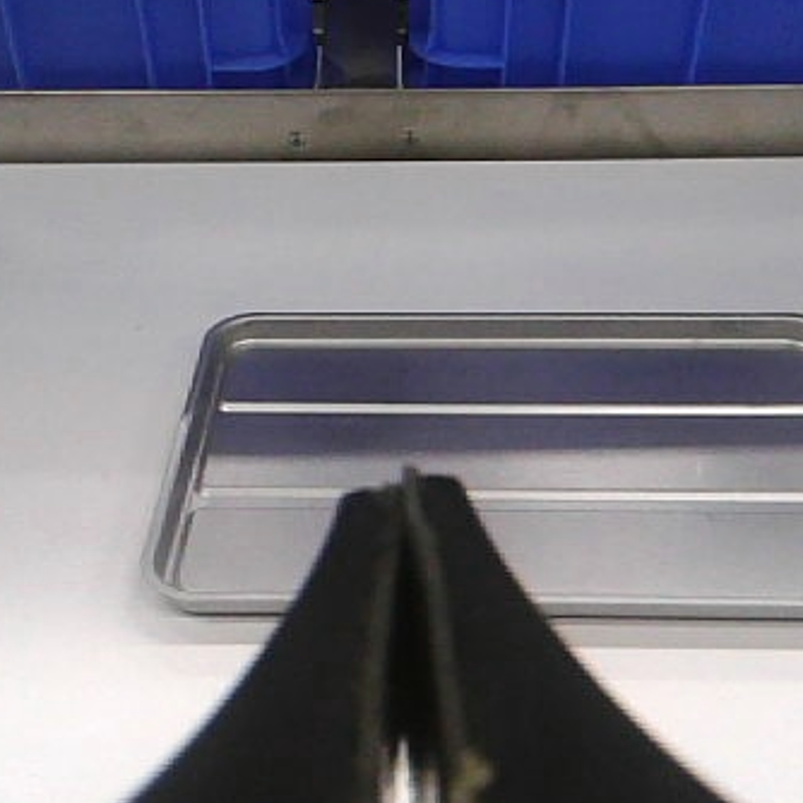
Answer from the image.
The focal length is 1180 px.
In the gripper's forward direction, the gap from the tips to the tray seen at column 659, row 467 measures 24.1cm.
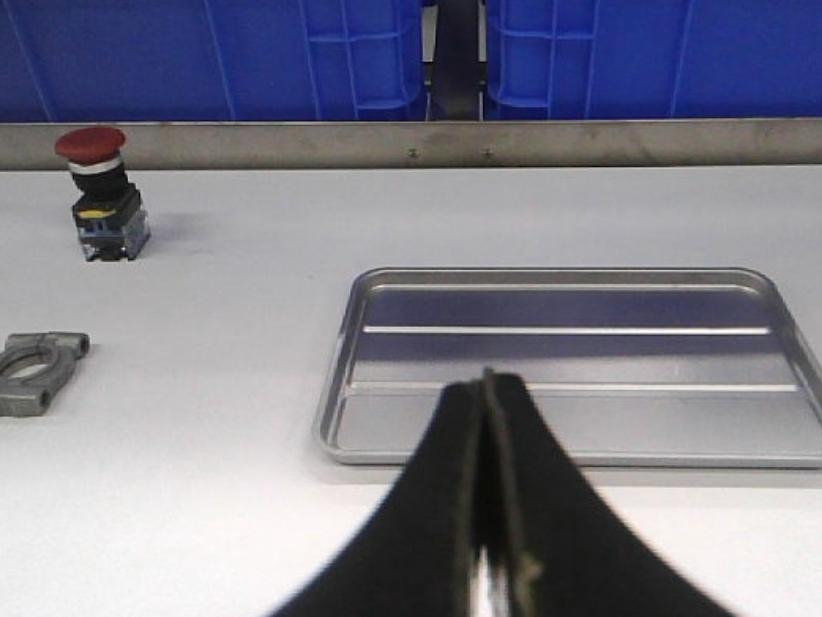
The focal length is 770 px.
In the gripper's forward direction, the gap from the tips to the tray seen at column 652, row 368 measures 24.3cm.
